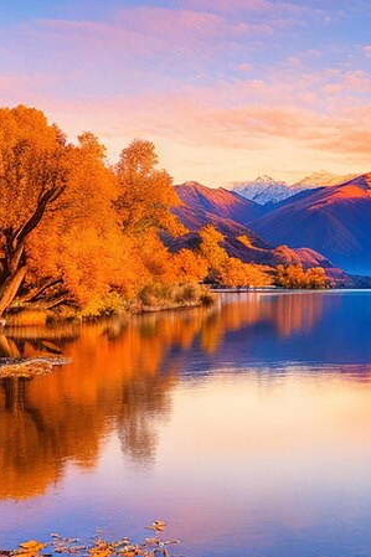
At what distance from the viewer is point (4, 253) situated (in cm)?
6146

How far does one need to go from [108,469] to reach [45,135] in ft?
151

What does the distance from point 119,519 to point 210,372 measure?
21101 mm

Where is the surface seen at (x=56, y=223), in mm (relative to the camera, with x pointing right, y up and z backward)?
(-10212, 4323, -59564)

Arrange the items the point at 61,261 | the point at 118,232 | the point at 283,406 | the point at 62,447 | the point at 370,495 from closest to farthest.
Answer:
the point at 370,495 → the point at 62,447 → the point at 283,406 → the point at 61,261 → the point at 118,232

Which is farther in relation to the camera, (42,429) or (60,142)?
(60,142)

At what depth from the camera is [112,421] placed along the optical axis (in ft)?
71.9

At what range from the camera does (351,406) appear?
25.0 metres

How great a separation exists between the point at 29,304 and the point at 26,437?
149ft

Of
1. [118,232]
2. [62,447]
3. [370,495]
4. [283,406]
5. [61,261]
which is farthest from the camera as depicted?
[118,232]

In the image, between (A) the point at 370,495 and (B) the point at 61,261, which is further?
(B) the point at 61,261

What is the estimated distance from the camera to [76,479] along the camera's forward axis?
1580 centimetres

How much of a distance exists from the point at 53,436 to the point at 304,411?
8521mm

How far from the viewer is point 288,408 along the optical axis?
24.6m

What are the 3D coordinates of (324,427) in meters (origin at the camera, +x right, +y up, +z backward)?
(4.04, -4.34, -21.58)

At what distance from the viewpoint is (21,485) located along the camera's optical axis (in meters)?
15.2

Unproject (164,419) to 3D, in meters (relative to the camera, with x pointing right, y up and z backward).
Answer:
(-0.63, -4.26, -22.52)

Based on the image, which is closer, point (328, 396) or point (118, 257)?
point (328, 396)

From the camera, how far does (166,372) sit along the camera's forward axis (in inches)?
1335

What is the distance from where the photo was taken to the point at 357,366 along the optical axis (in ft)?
121

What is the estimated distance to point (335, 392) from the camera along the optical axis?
91.6 ft

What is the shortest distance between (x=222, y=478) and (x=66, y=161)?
147 feet

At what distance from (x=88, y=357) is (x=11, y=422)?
16.5 metres
